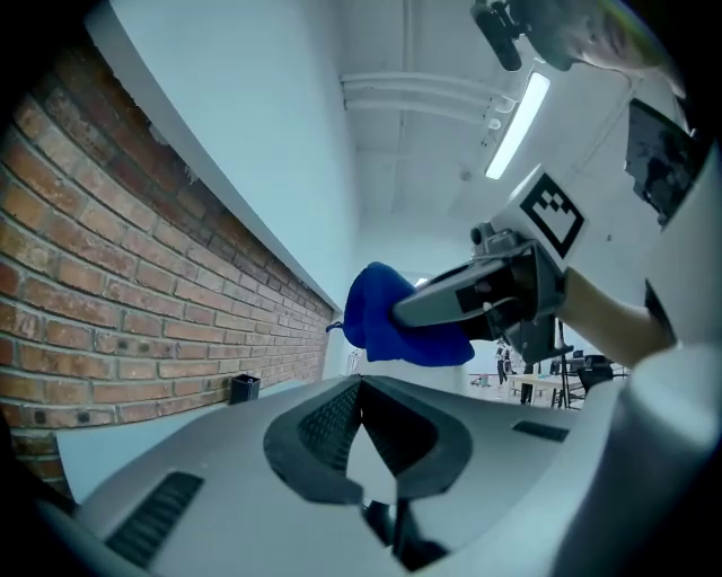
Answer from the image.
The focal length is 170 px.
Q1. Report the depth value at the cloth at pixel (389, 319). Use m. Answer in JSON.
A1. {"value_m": 0.152}

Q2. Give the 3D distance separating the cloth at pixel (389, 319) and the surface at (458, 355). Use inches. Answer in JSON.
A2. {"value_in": 3.0}

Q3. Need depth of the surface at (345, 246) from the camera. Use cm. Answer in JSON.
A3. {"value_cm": 181.9}

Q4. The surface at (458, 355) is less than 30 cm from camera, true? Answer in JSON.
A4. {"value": true}

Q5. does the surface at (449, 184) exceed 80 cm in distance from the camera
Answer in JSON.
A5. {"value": true}

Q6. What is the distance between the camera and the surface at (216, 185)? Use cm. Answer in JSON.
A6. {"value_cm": 34.7}

